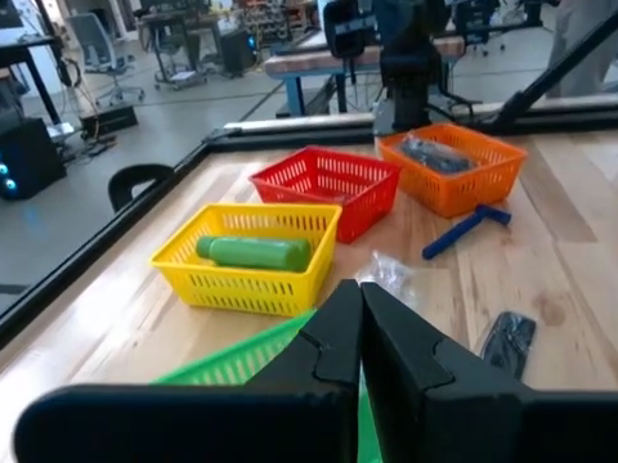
In the real scene, the point at 280,439 and the point at 455,241 are separated by 420 millimetres, point to point.
Straight-line distance, the point at 106,233 to the point at 3,282: 2030 millimetres.
Comparing how far the point at 403,421 and the point at 106,233 are from the camera, the nearer is the point at 403,421.
